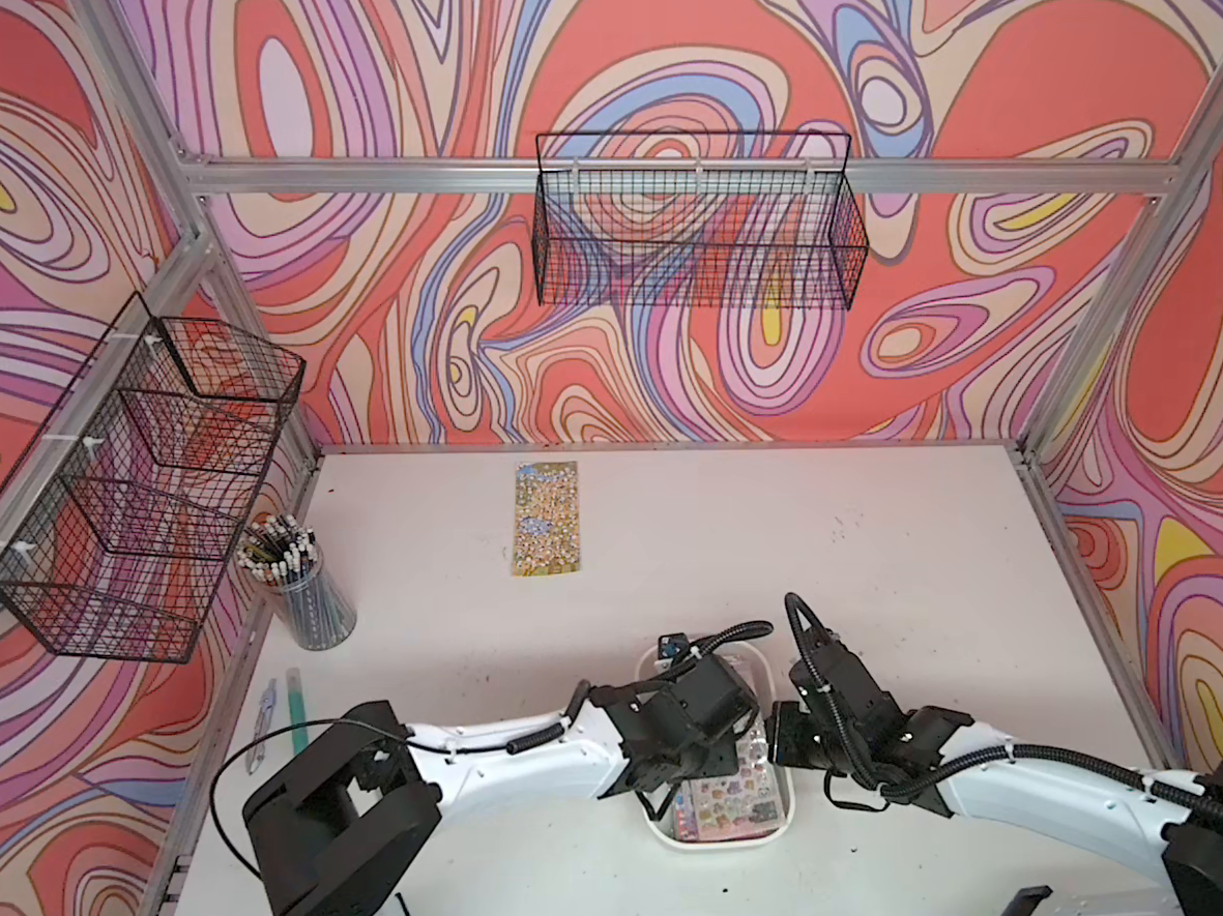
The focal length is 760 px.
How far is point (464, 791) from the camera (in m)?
0.474
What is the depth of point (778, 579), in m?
1.073
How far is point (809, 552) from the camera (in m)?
1.095
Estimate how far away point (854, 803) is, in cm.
71.8
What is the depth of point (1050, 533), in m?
1.146
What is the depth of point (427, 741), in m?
0.484
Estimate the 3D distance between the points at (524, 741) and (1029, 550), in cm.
88.0
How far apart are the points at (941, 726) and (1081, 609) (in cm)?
53.9
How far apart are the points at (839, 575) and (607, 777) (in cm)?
59.6
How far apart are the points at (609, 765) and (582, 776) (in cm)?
2.2
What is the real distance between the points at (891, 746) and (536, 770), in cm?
31.0
